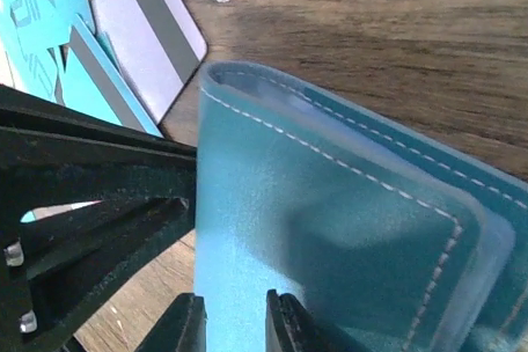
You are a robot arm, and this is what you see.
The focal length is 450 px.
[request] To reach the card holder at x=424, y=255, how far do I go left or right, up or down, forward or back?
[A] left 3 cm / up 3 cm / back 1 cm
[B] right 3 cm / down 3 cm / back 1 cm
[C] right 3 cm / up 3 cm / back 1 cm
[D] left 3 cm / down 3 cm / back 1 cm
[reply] C
